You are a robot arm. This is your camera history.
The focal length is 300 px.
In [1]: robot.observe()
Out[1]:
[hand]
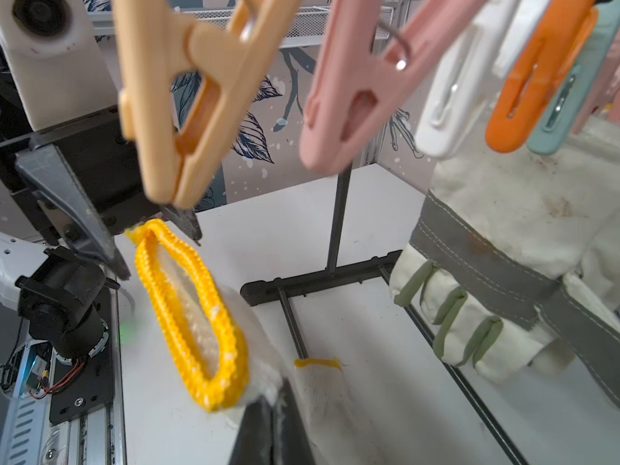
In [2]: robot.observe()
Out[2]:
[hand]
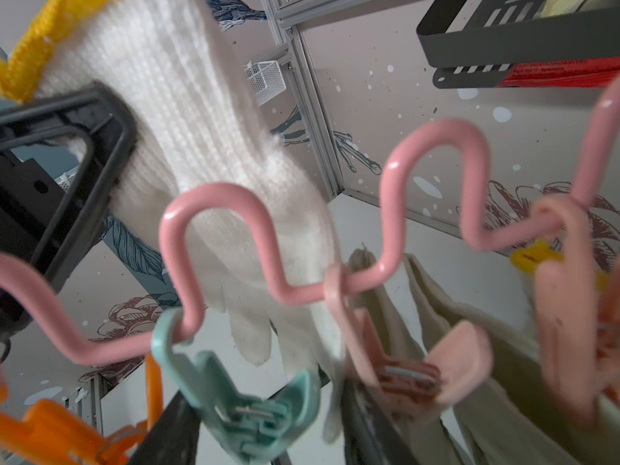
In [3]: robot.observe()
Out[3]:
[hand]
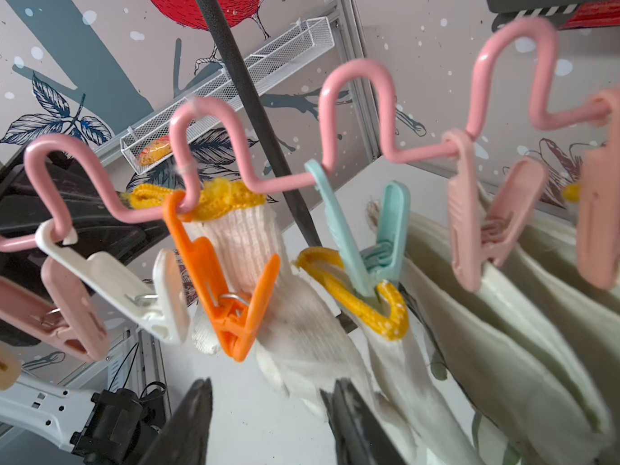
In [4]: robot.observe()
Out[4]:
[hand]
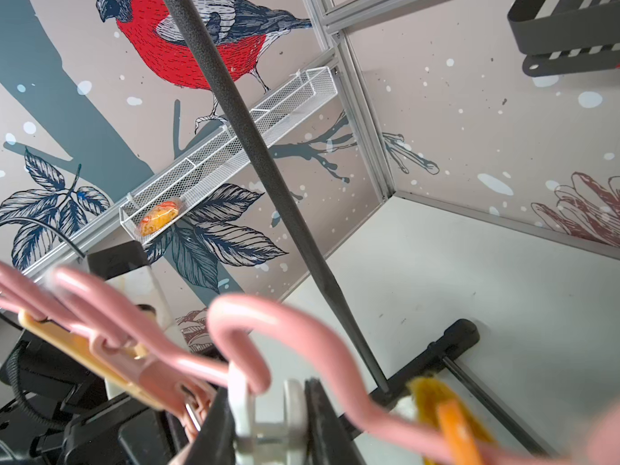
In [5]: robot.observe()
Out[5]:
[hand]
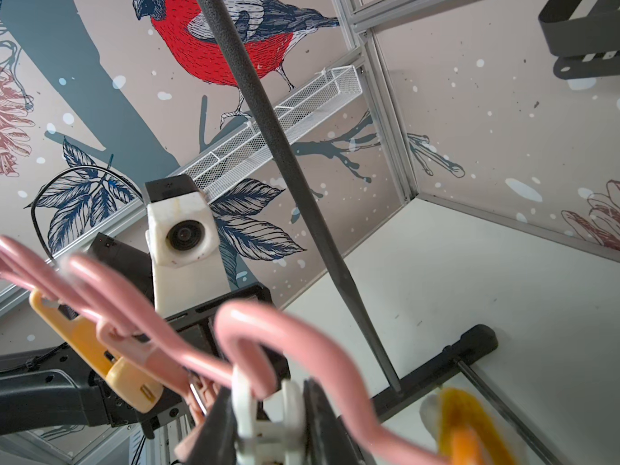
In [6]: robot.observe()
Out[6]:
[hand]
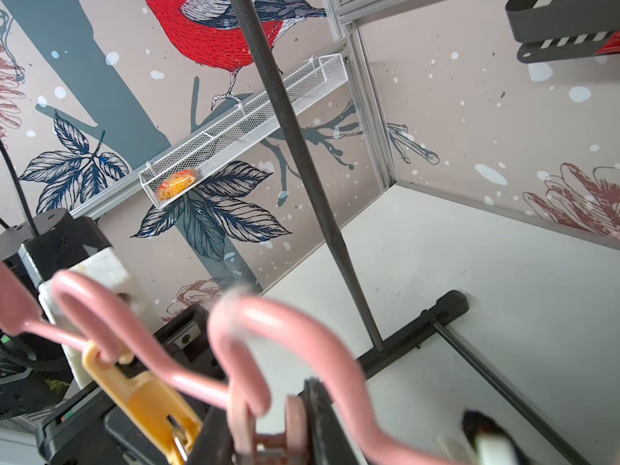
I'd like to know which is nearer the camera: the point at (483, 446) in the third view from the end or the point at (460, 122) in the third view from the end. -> Should be the point at (483, 446) in the third view from the end.
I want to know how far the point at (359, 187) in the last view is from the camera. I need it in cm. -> Depth: 88.7 centimetres.
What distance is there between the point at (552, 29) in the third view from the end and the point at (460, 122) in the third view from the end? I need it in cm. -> Around 34.5 centimetres, point to point.
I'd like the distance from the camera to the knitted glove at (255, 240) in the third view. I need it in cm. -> Looks like 11.5 centimetres.
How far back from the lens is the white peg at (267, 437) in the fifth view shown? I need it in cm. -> Somewhere near 8.0 centimetres.
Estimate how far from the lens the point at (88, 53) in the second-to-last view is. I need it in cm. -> Maybe 45.0 centimetres.
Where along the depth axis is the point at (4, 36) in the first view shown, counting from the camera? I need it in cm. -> 11.2 centimetres from the camera.
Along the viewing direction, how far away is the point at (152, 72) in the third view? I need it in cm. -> Depth: 54.5 centimetres.
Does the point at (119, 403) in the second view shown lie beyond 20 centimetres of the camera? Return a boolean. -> true
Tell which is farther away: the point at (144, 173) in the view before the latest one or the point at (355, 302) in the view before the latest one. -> The point at (144, 173) in the view before the latest one is more distant.
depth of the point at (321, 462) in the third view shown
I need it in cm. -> Looks like 42.3 centimetres.
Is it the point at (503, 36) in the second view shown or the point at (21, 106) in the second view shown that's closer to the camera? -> The point at (21, 106) in the second view shown is closer.
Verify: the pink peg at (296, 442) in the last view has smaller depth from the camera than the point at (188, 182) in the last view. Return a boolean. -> true
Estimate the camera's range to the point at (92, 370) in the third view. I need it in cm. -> I'd say 67.0 centimetres.
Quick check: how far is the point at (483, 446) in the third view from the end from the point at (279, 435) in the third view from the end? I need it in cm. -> I'd say 5.1 centimetres.
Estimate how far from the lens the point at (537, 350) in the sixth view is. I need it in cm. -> The point at (537, 350) in the sixth view sits about 46.3 centimetres away.
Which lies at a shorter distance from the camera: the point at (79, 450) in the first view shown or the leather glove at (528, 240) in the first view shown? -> The leather glove at (528, 240) in the first view shown sits closer.
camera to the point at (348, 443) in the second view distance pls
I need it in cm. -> Estimated at 7.8 centimetres.
